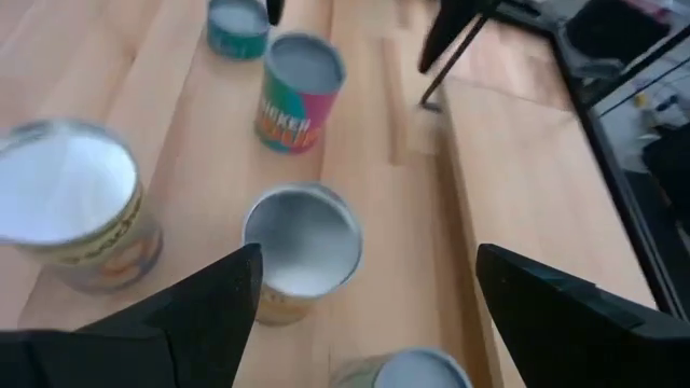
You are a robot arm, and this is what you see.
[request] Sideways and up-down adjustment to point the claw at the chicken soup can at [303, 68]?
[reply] left 4.2 centimetres / up 5.3 centimetres
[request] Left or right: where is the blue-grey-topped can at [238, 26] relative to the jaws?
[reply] left
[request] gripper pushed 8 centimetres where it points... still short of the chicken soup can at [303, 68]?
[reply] yes
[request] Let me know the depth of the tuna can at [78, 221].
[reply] 15.7 centimetres
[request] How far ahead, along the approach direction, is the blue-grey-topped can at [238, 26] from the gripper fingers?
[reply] 28.6 centimetres
